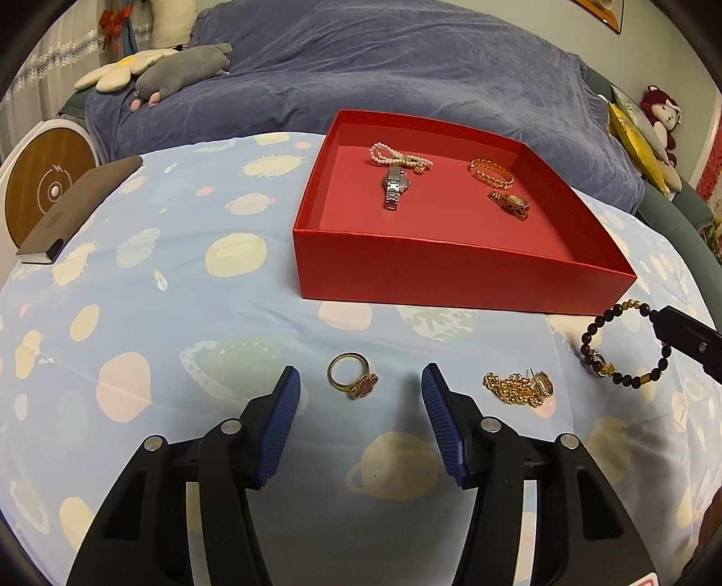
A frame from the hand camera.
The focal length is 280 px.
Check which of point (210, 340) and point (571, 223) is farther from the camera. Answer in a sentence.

Point (571, 223) is further away.

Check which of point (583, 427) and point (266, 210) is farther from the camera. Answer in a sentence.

Point (266, 210) is further away.

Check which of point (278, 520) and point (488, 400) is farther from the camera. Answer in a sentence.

Point (488, 400) is further away.

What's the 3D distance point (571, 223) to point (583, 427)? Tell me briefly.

About 192 mm, straight-line.

